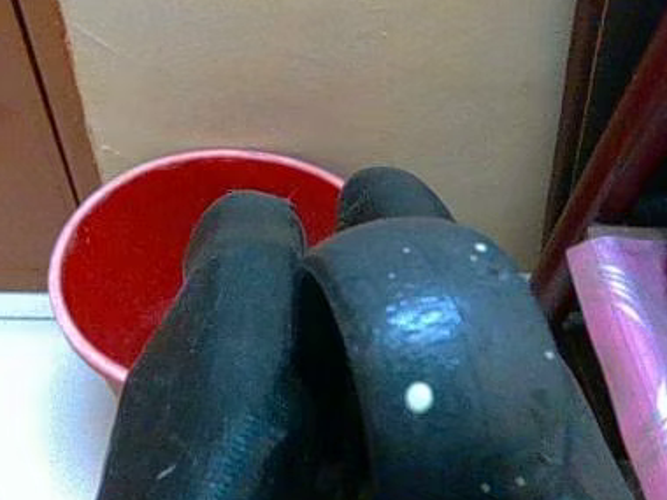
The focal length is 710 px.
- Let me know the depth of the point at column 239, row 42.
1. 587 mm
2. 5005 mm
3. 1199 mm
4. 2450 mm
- 1
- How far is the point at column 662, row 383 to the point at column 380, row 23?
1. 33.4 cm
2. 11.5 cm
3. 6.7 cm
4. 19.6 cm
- 1
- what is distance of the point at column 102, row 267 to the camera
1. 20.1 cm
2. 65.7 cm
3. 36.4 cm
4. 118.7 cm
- 2
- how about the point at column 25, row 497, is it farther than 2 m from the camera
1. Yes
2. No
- 2
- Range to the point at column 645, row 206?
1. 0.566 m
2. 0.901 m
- 1
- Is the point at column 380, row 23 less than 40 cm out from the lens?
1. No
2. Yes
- 1
